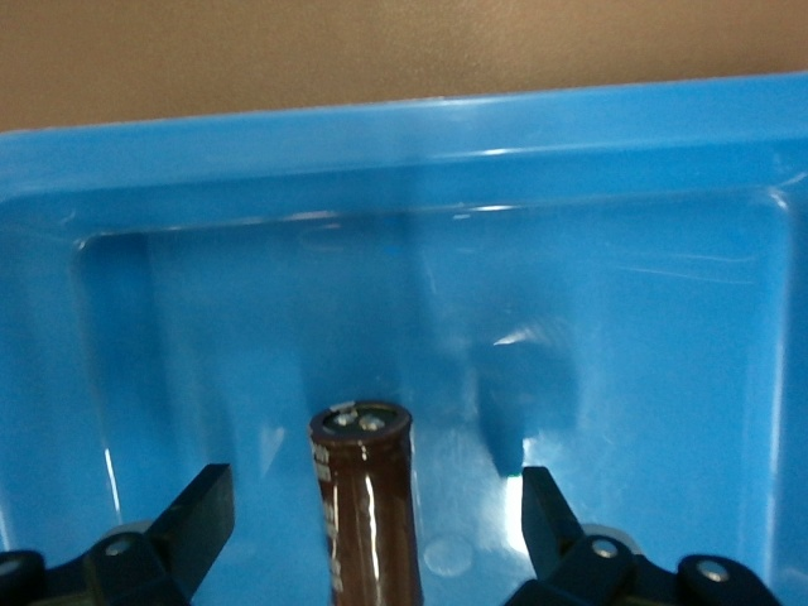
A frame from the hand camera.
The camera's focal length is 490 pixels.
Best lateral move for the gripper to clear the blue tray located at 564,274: left.
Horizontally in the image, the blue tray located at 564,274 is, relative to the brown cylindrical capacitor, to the right.
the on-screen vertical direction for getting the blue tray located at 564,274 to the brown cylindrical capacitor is down
